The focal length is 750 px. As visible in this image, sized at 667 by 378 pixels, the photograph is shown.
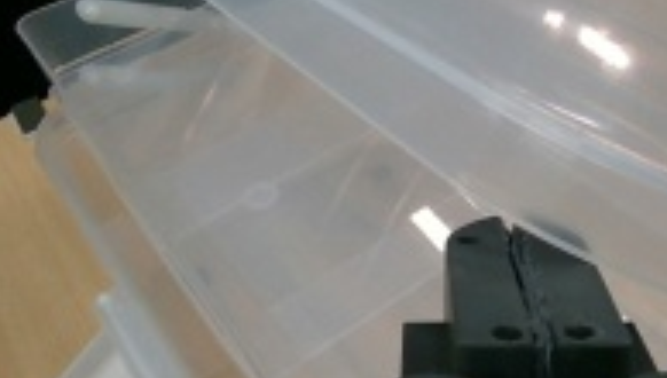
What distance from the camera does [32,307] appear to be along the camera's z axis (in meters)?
0.421

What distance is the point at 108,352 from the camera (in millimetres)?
272

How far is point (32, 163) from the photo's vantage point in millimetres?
530

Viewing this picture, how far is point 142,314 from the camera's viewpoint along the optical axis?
0.840ft

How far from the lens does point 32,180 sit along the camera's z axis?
0.513 m

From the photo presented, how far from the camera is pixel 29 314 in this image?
41.8cm

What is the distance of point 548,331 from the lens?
7.7cm

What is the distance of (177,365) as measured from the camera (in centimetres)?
23.5

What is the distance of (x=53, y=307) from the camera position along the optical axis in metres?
0.417
